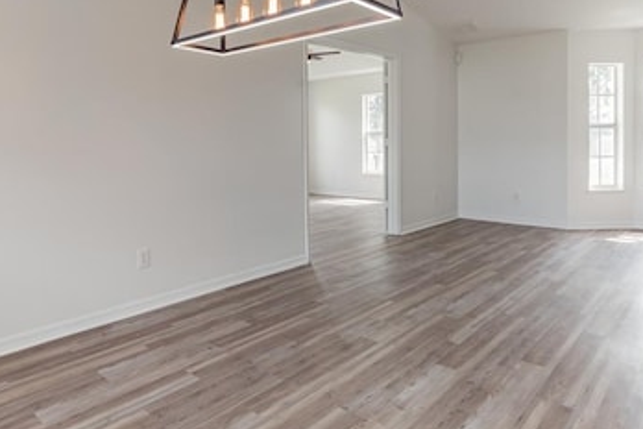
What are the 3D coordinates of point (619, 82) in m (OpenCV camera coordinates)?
(4.18, -1.91, 6.87)

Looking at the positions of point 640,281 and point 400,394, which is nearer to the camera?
point 400,394

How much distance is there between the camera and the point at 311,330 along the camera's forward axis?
3.50m

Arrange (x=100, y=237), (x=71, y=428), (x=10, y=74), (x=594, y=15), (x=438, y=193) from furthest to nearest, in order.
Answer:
(x=438, y=193)
(x=594, y=15)
(x=100, y=237)
(x=10, y=74)
(x=71, y=428)

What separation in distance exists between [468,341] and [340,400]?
113cm

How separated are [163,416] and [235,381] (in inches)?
17.8

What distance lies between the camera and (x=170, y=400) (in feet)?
8.61

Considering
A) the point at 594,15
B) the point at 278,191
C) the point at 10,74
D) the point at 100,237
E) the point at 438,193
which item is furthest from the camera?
the point at 438,193

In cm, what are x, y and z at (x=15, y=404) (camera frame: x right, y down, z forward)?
(-163, 99, 255)

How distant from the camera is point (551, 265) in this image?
17.0ft

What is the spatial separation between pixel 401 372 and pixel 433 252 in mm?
2854

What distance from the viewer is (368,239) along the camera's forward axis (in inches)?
250

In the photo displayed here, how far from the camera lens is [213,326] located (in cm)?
353

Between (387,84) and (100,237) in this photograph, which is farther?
(387,84)

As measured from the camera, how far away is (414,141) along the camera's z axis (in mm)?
6633

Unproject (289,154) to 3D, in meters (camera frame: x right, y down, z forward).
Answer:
(-0.34, -0.62, 4.72)

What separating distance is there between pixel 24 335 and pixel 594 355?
3.62 meters

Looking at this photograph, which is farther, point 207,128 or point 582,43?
point 582,43

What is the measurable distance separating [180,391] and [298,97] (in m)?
2.99

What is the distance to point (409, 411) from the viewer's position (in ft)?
8.46

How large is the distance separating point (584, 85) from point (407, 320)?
503cm

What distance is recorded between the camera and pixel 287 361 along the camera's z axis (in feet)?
10.0

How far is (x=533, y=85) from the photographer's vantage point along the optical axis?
6.97m
